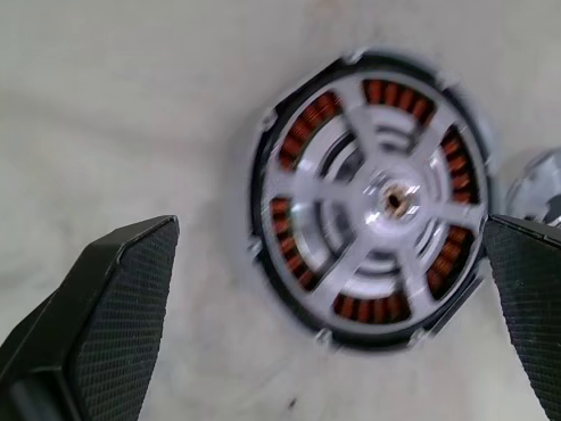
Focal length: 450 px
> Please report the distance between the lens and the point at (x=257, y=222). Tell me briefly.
The depth is 13.0 cm.
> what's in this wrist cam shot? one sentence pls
A round, spoked electric motor with visible windings lies on a pale surface between two dark gripper fingers, with part of another round metallic object at the right edge.
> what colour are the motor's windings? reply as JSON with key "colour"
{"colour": "copper"}
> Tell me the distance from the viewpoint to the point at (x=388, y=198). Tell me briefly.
About 14.2 cm from the camera.
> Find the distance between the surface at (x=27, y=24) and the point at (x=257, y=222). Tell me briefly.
About 8.4 cm, straight-line.
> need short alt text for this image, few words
Spoked electric motor between gripper fingers
